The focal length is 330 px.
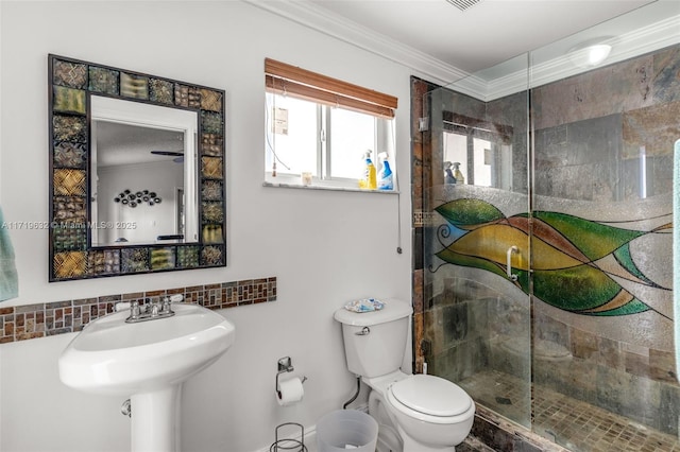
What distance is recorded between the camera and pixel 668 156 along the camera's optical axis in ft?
5.39

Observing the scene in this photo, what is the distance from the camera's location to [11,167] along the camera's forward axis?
1124mm

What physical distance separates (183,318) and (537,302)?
198 centimetres

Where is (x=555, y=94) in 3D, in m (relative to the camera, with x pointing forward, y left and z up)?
(2.04, -1.32, 0.80)

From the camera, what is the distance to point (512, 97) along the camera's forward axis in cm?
205

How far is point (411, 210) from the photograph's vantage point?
2.27m

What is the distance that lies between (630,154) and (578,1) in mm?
844

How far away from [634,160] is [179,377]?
7.52 ft

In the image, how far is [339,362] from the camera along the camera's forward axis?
191cm

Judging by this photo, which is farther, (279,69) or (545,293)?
(545,293)

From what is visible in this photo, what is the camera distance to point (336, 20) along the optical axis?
1.81 metres

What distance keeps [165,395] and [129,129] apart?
3.29 ft

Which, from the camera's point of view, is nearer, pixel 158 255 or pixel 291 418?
pixel 158 255

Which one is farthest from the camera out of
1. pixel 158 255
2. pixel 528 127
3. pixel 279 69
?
pixel 528 127

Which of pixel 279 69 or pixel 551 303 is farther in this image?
pixel 551 303

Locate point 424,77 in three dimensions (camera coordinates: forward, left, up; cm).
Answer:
(235, -59, 104)

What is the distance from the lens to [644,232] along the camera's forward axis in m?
1.70

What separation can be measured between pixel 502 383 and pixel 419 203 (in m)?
1.25

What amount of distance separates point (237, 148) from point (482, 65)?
195cm

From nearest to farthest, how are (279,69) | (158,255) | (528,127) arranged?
(158,255) < (279,69) < (528,127)

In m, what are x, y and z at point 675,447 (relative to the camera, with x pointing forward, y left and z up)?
(1.63, -1.63, -1.08)

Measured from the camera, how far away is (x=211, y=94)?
1.50 metres

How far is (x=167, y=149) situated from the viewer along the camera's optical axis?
4.64 feet
